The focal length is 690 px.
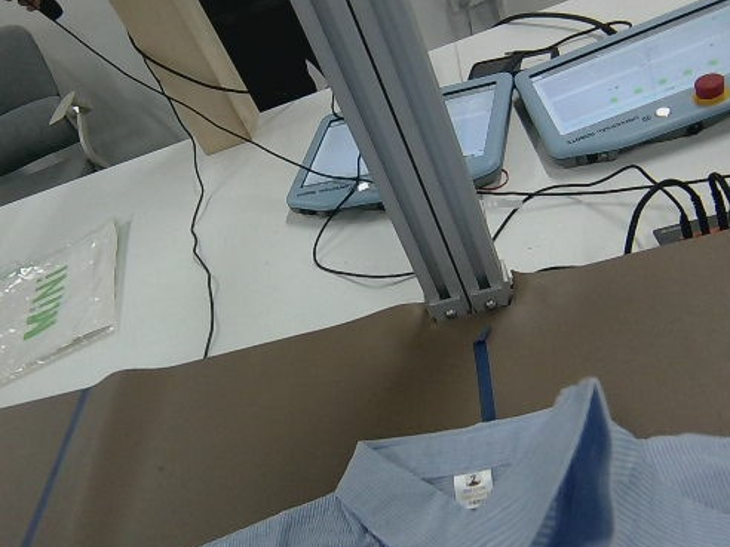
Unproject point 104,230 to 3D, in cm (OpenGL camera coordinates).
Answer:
(-43.8, 7.2, -113.6)

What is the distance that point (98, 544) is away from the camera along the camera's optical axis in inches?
21.06

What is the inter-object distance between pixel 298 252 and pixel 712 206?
18.75 inches

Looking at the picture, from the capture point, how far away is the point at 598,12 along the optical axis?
103.2 cm

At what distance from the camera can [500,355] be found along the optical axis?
1.714 feet

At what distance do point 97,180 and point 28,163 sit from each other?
128.6 cm

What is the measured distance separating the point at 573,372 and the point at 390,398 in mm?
136

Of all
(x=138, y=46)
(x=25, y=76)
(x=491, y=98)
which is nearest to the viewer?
(x=491, y=98)

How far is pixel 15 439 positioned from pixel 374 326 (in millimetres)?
380

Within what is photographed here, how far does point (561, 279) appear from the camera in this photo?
55.1 centimetres

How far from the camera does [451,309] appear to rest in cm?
55.2

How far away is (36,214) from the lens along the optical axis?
130.0 cm

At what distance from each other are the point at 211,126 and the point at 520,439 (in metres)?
0.862

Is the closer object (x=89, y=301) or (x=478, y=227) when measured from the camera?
(x=478, y=227)

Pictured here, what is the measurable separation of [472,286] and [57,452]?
0.414 m

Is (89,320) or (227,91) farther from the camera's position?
(227,91)

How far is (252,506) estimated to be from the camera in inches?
19.98

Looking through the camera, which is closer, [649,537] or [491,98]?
[649,537]

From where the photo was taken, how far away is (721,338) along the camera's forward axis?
467 mm

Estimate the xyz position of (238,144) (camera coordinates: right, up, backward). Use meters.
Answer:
(-0.220, 0.224, -1.181)

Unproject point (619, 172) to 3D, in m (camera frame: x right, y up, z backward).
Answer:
(0.281, 0.112, -0.772)

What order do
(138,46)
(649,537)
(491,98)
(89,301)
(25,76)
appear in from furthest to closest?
(25,76), (138,46), (89,301), (491,98), (649,537)

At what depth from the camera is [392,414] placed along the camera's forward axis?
521 millimetres
